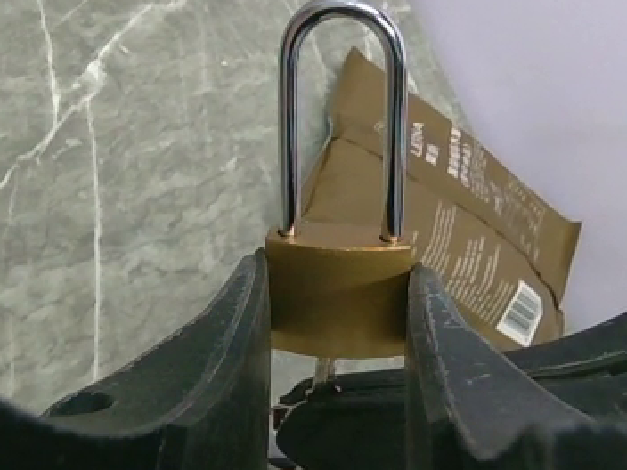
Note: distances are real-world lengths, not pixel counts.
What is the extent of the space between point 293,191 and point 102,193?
302 millimetres

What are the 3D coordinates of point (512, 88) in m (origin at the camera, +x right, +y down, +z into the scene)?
(0.203, -0.150, 0.690)

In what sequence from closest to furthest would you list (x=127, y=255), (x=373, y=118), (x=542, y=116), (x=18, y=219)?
(x=18, y=219) < (x=127, y=255) < (x=373, y=118) < (x=542, y=116)

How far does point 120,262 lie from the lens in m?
0.407

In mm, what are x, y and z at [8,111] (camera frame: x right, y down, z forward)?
(-170, -70, 402)

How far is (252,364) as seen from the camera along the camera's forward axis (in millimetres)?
101

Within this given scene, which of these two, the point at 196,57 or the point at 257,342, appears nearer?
the point at 257,342

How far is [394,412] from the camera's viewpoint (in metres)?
0.157

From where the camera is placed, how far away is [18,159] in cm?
39.5

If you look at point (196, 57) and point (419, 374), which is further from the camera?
point (196, 57)

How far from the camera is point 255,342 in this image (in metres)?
0.101

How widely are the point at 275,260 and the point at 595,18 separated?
581 millimetres

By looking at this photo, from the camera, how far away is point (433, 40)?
740mm

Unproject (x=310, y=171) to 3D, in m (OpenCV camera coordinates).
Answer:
(-0.001, -0.045, 0.499)

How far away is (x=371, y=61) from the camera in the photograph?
62.3 centimetres

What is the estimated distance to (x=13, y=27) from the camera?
0.423 meters

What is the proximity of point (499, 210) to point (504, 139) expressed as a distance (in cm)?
14.4

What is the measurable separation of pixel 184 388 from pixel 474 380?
0.035 meters

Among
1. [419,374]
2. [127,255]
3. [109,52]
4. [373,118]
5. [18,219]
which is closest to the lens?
[419,374]

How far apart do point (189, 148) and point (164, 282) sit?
97 millimetres

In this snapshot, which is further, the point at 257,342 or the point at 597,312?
the point at 597,312

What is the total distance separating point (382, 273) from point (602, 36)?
1.875ft

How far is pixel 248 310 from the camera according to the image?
0.375ft
